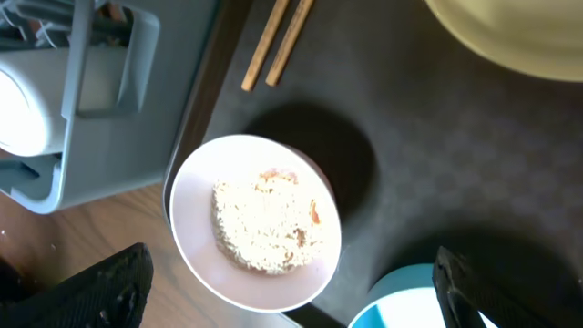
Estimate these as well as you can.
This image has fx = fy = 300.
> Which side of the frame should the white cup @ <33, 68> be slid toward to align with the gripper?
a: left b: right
b
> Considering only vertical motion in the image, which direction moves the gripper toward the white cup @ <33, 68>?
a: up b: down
a
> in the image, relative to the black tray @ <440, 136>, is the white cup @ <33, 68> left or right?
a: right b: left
b
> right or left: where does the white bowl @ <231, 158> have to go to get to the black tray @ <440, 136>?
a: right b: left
a
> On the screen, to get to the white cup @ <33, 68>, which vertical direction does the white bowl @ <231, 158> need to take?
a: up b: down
a
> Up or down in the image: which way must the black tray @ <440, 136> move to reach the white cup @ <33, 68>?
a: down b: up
b
